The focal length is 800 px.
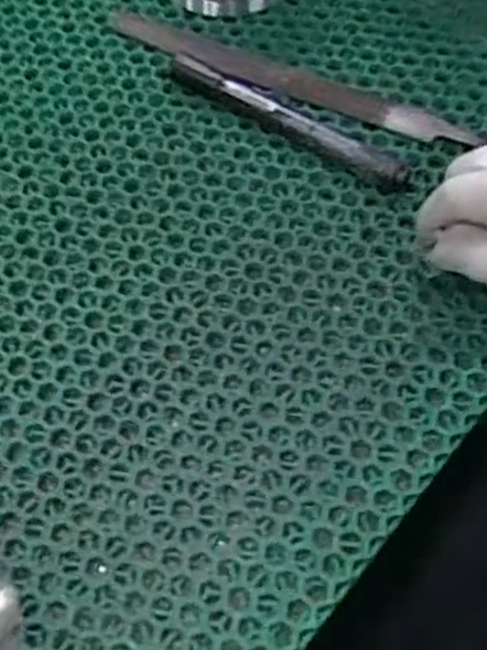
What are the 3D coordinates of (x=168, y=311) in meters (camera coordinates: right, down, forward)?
(-0.037, -0.007, 0.390)

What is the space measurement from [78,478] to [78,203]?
0.151 metres

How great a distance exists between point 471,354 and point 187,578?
6.49 inches

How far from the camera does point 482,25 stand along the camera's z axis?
481 millimetres

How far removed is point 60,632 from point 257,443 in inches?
4.54

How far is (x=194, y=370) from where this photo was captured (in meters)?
0.376

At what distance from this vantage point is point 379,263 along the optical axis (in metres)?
0.404

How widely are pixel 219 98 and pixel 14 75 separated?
0.410 ft

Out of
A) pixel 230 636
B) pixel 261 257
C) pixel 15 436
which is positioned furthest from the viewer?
pixel 261 257

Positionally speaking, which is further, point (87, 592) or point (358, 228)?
point (358, 228)

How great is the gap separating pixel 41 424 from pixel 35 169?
0.494ft

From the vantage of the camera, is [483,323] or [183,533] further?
[483,323]

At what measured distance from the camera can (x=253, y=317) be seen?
0.389m

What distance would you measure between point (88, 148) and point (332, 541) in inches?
9.67

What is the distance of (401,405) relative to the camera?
368 millimetres

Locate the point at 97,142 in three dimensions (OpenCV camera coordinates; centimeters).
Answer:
(-8.1, -10.1, 44.0)

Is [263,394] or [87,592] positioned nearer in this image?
[87,592]

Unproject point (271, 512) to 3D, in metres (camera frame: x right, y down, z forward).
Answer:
(0.012, 0.080, 0.344)

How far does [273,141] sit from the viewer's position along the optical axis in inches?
17.19

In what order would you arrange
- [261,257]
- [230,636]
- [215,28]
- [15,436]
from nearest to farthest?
1. [230,636]
2. [15,436]
3. [261,257]
4. [215,28]

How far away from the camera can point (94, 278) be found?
0.398 meters

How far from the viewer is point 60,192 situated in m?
0.423

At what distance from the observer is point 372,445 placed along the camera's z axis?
1.176 feet
